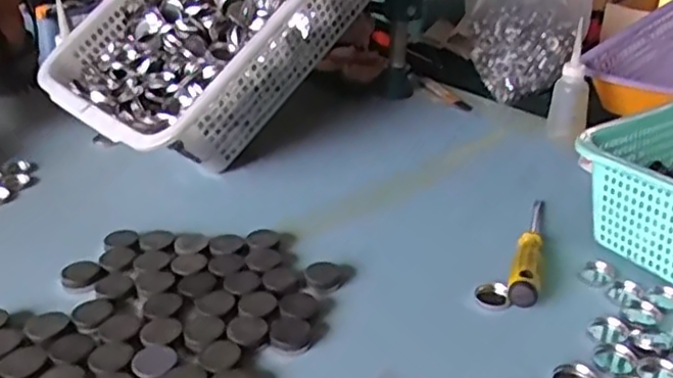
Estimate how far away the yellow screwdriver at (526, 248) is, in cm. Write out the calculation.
Opposite edges: (538, 200), (520, 308)
Physical size across the line of sight ≈ 10.9 cm
Size in pixels = √((538 - 520)² + (308 - 200)²) = 109 px
Focal length ≈ 670 px
Depth = focal length × physical size / size in pixels = 670 × 10.9 / 109 = 67.0 cm
